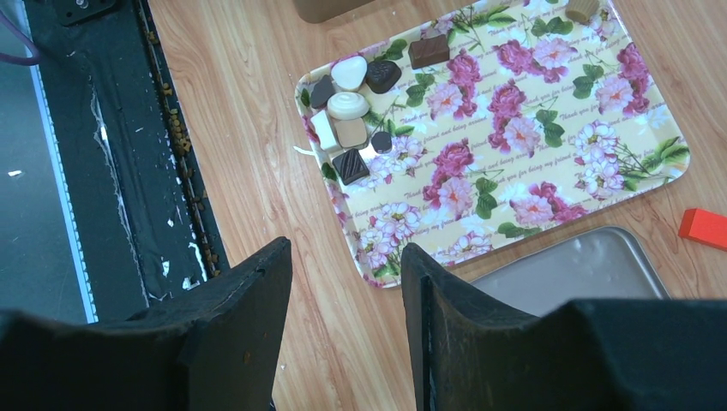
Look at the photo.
Let me check the distance from the silver lid at (x=574, y=265) to the red block at (x=703, y=227). Use m. No need to be exact. Reply in plain English.

Roughly 0.10 m.

Say whether the silver lid at (x=574, y=265) is located less than 0.2 m from the camera that shot this.

No

What distance is the red block at (x=703, y=227) from the camera at, in m? No need to be exact. Reply in plain English.

Approximately 0.30 m.

What distance separates pixel (x=135, y=81) from the camera, in m? No need to be exact. Reply in plain English.

I'd estimate 0.39 m.

How far from the camera would you say pixel (x=627, y=151) is, in m? No need to be exact. Reply in plain English.

Close to 0.32 m.

Tell me how far it is between pixel (x=200, y=241) and pixel (x=320, y=158). Use m. No need to be exact. Reply in plain English.

Approximately 0.15 m.

